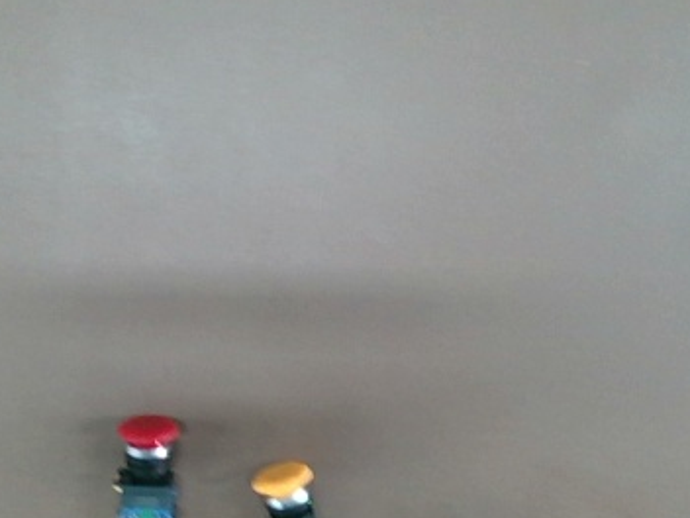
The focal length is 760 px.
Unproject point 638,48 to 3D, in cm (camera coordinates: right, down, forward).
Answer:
(18.0, -13.0, 51.3)

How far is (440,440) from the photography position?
51.6 centimetres

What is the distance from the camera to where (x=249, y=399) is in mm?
493

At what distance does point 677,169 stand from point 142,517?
409 mm

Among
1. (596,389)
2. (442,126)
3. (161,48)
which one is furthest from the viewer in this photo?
(596,389)

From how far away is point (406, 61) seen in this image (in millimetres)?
490

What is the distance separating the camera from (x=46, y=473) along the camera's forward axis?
475 millimetres

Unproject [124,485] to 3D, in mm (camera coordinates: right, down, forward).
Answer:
(-139, 143, 456)

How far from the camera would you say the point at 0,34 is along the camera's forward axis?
447 mm

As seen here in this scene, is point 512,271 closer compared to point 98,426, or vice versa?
point 98,426

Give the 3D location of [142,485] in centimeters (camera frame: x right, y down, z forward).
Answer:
(-12.8, 14.4, 45.9)

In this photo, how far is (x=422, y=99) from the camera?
1.618ft

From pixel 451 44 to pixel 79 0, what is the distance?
0.752ft

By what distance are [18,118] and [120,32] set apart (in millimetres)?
82

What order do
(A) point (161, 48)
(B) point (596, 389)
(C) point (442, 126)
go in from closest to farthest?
(A) point (161, 48), (C) point (442, 126), (B) point (596, 389)

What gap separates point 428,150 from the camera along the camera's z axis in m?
0.50

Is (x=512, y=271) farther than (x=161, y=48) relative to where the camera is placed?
Yes

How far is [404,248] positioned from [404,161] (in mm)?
54

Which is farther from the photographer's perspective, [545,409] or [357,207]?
[545,409]

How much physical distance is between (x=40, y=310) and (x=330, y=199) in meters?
0.20

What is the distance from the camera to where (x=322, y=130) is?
485 millimetres

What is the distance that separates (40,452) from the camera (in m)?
0.47

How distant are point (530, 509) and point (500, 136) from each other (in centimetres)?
25.3
